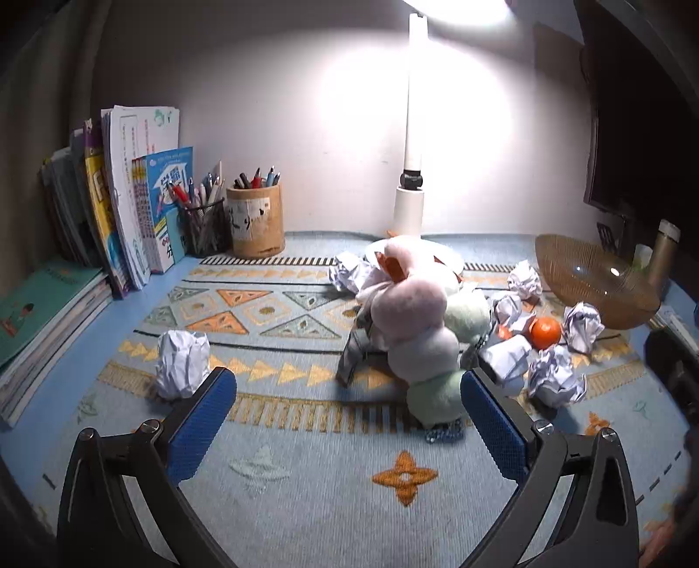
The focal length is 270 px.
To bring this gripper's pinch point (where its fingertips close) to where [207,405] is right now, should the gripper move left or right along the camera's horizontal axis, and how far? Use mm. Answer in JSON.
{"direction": "left", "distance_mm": 50}

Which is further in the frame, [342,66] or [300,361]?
[342,66]

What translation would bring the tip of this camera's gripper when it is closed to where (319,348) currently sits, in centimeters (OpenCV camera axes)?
(-2.6, 2.1, 12.9)

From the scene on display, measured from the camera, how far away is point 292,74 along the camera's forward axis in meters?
0.35

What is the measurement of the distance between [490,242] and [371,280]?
0.33 meters

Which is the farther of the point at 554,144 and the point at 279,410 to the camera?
the point at 554,144

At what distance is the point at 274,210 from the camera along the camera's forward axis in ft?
1.35

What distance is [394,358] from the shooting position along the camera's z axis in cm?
18.6

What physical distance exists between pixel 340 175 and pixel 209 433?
1.487 ft

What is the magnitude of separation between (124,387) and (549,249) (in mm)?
668

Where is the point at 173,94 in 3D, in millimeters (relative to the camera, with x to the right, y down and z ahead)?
(-355, -404, 350)

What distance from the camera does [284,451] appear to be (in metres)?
0.16

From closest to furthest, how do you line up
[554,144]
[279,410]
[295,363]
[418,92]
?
[279,410]
[295,363]
[418,92]
[554,144]

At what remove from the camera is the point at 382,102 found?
14.77 inches

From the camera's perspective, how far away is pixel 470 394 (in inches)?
3.80

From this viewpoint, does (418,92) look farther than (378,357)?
Yes

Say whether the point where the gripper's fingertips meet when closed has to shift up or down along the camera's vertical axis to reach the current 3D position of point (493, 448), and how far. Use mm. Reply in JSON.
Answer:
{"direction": "down", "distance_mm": 20}

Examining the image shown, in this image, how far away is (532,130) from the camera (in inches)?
14.31

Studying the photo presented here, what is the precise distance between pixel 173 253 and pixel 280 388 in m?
0.36

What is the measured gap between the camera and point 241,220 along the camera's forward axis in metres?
0.40

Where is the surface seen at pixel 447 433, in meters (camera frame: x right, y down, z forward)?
(0.077, 0.108, 0.174)

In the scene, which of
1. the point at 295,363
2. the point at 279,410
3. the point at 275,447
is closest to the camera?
the point at 275,447

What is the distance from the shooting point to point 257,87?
0.36 meters

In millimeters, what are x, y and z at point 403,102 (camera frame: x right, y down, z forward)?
(100, -327, 372)

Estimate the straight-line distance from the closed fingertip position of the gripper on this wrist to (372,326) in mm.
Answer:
90

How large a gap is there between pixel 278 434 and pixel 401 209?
35.2cm

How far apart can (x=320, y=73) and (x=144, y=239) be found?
1.363ft
